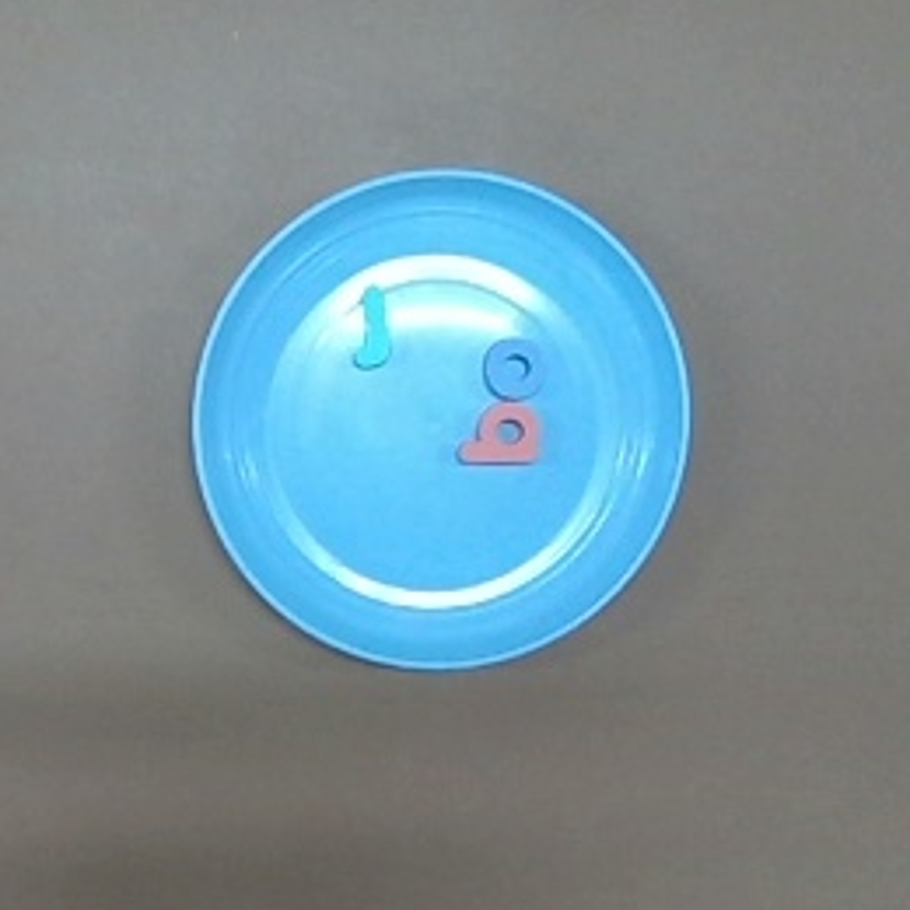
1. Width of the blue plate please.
19.9cm
